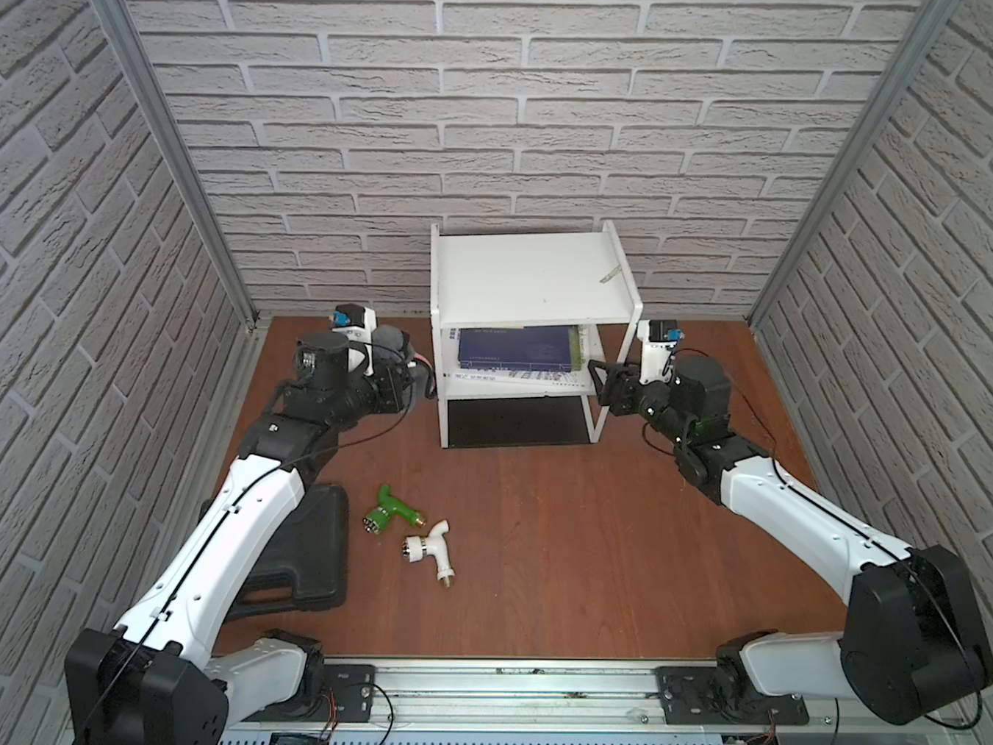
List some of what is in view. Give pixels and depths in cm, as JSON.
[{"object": "dark blue book", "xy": [522, 349], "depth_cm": 89.6}, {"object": "aluminium base rail", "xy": [489, 700], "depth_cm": 76.1}, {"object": "green toy drill", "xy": [389, 505], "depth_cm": 92.3}, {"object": "white toy drill", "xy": [435, 544], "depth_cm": 87.1}]
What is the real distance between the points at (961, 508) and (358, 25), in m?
1.11
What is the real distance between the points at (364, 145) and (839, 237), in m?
0.89
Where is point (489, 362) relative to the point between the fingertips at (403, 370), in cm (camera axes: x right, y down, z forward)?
12.8, -1.3, 9.2
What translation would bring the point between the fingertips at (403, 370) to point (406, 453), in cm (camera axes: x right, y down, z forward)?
-2.5, 15.7, 21.6
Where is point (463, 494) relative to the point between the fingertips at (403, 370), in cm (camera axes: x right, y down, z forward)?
8.3, 22.3, 17.1
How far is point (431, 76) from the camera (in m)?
0.86
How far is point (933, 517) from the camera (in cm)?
78.2
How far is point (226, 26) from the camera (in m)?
0.81
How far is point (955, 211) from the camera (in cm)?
74.8
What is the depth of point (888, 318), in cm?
86.9
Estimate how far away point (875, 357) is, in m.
0.90
